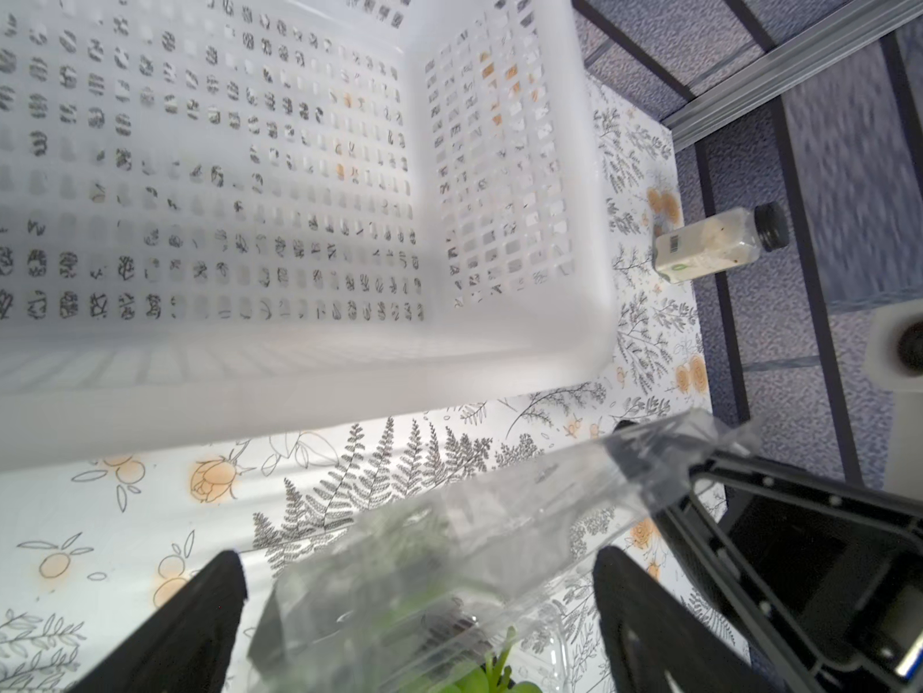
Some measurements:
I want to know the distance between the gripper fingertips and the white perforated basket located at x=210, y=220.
Approx. 17.6 cm
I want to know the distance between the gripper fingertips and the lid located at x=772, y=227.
Approx. 44.6 cm
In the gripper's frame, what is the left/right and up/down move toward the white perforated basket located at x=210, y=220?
10.0 cm to the left and 5.2 cm up
